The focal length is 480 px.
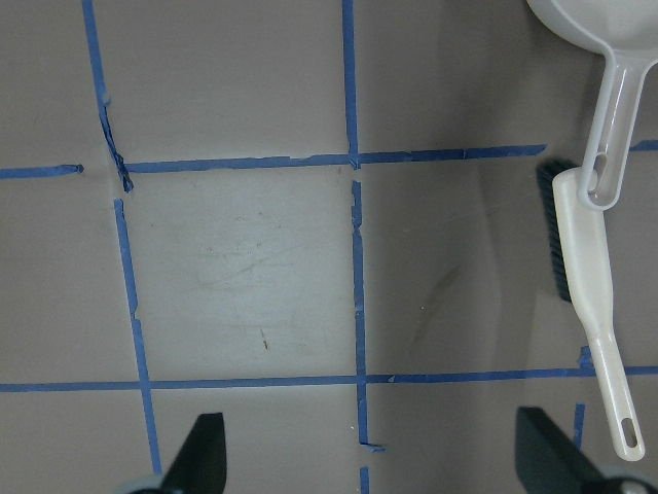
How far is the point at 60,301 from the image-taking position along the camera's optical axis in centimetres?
50.9

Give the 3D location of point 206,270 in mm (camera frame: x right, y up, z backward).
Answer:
(-131, -22, -497)

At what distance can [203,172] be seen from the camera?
1.550 feet

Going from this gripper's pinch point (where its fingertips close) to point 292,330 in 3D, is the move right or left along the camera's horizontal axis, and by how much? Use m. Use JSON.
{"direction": "left", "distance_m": 0.054}

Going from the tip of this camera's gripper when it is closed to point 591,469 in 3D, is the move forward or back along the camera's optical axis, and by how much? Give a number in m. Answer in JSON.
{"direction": "back", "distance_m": 0.047}

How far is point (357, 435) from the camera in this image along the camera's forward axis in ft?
1.77

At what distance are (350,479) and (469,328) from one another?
22.6 cm

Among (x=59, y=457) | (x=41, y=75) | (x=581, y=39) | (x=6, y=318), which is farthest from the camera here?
(x=59, y=457)

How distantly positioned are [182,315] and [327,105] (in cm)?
26.5

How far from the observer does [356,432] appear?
1.771 ft

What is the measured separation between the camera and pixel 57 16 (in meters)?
0.44

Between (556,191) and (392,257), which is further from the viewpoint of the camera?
(392,257)

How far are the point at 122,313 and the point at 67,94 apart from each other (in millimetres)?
226

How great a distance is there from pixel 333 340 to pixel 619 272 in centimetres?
30.3

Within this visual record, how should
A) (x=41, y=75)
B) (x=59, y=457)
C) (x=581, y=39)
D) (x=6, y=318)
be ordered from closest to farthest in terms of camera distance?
(x=581, y=39), (x=41, y=75), (x=6, y=318), (x=59, y=457)

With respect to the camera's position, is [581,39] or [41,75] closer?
[581,39]

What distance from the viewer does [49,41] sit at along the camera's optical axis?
0.45 metres

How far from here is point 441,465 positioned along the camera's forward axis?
548 millimetres

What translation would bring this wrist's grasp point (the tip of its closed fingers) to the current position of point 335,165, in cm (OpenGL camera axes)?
(-0.9, 14.0, -30.8)

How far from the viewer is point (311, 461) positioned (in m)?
0.55

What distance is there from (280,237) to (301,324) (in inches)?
3.85

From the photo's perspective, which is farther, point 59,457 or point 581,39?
point 59,457

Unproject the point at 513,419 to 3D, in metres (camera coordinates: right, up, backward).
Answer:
(0.203, -0.190, -0.531)

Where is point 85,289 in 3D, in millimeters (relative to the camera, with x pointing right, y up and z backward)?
(-261, -43, -505)

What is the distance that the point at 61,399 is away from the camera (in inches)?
21.18

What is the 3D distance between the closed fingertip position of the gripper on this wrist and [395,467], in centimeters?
44.0

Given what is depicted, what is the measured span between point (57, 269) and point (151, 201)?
129mm
